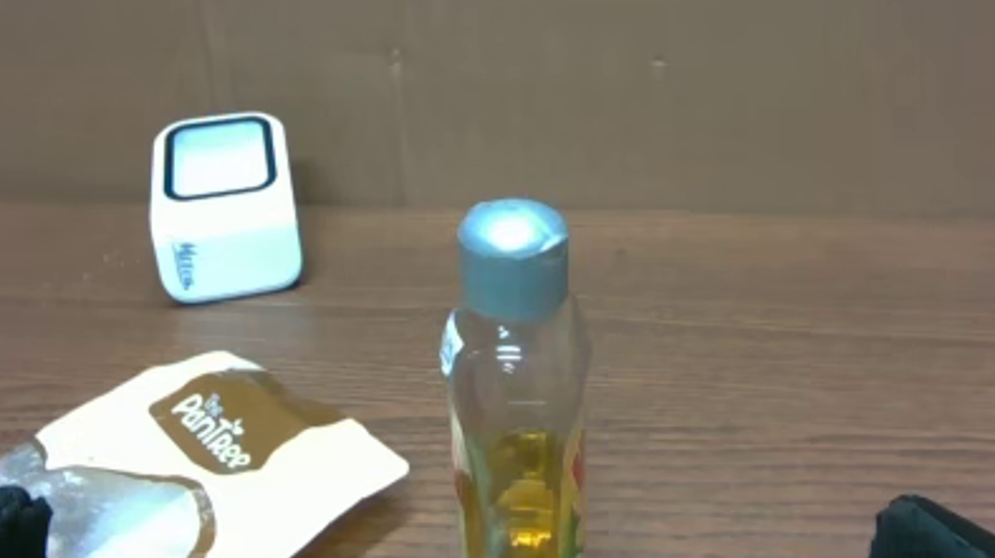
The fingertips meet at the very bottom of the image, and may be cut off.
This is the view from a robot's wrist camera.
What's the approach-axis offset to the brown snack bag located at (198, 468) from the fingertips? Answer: approx. 7.8 inches
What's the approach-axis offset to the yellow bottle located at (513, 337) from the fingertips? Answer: approx. 4.9 inches
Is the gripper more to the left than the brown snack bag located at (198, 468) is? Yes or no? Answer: no
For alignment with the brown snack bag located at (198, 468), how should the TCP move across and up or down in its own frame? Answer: 4.7 inches to the left, then 6.3 inches down
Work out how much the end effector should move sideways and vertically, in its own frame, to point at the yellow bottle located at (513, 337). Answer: 0.3 inches to the right, then 1.9 inches down
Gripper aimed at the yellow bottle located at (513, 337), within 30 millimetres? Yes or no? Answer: no
